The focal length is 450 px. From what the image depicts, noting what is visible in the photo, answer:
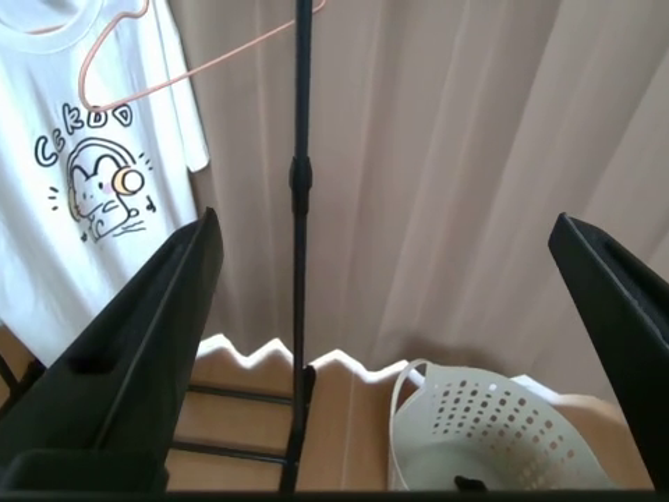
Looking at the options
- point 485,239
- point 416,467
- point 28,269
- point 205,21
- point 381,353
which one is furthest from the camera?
point 381,353

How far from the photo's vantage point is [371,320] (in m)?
1.221

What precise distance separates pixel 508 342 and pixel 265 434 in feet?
2.316

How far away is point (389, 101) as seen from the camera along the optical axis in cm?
83.1

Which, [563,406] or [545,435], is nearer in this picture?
[545,435]

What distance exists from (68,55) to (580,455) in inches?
45.33

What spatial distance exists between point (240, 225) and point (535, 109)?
25.53 inches

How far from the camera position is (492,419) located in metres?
1.103

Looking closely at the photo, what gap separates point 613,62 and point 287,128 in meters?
0.573

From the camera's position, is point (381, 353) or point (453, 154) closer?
point (453, 154)

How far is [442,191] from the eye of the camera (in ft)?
3.026

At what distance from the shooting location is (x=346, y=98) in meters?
0.842

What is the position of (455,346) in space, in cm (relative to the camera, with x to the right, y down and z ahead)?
(33.1, 26.2, 123.3)

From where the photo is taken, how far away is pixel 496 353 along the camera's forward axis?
128.2 cm

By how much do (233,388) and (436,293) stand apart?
25.34 inches

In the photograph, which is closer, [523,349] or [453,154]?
[453,154]

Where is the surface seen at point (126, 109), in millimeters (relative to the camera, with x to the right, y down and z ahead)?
(-326, -222, 728)

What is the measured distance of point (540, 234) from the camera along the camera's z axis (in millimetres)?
963

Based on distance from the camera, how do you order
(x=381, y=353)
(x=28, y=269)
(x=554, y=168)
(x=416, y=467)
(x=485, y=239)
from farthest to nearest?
(x=381, y=353) > (x=416, y=467) > (x=485, y=239) > (x=554, y=168) > (x=28, y=269)

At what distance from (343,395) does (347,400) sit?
0.073 feet

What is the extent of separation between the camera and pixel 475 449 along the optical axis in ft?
3.852

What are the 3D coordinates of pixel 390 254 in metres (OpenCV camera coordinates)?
(0.131, 0.008, 1.041)

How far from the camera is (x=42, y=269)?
67.8 centimetres
